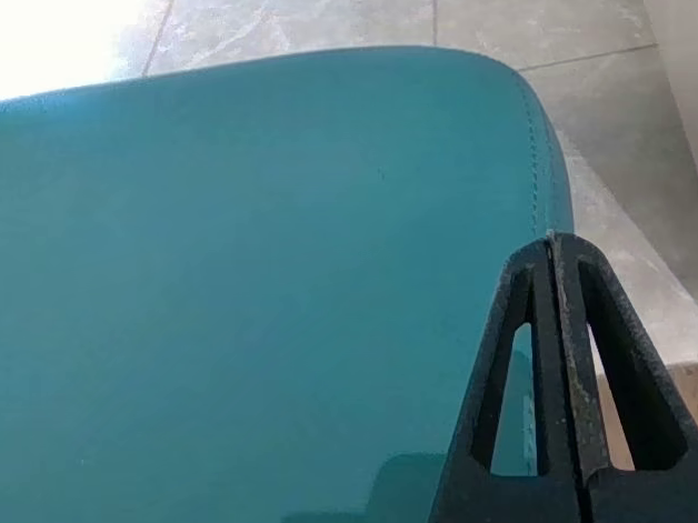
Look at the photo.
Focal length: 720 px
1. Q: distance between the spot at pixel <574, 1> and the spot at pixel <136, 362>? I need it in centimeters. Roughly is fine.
approx. 124 cm
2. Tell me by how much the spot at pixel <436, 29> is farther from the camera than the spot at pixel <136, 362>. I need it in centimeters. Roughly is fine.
approx. 112 cm
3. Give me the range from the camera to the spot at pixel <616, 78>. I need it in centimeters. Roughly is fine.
approx. 110 cm
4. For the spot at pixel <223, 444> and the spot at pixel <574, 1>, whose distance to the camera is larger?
the spot at pixel <574, 1>
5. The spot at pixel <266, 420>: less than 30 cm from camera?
yes
